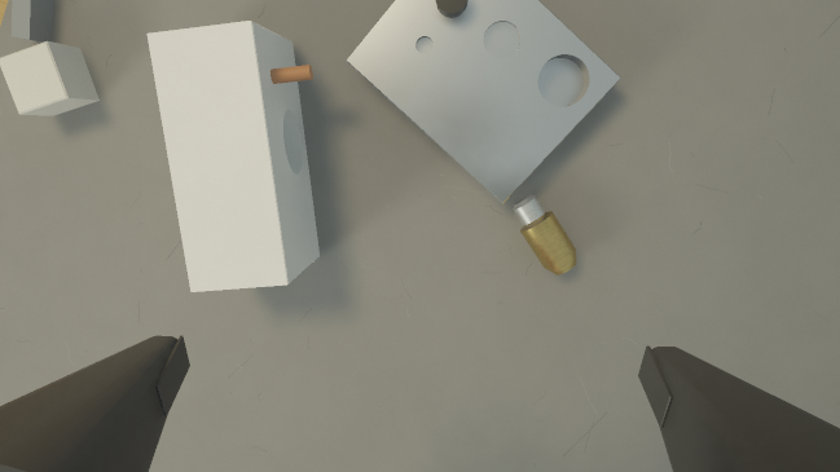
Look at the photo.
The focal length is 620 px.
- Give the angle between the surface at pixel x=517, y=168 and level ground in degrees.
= 0
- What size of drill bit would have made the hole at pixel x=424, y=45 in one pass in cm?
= 0.9
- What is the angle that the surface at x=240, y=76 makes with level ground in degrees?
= 0
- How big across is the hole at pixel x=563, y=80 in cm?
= 2.5
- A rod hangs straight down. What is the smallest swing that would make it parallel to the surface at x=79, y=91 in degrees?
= 0
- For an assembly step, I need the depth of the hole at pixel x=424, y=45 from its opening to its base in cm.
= 0.5
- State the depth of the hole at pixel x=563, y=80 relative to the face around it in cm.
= 1.5
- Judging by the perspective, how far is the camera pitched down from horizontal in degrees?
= 80
